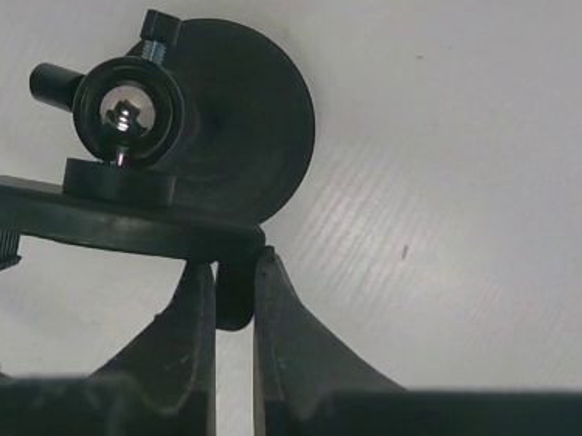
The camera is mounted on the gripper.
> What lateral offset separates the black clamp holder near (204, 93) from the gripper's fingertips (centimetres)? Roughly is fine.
left: 2 centimetres
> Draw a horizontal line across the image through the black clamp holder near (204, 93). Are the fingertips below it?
yes
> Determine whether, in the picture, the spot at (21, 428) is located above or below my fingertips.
below
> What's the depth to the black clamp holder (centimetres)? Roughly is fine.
about 31 centimetres
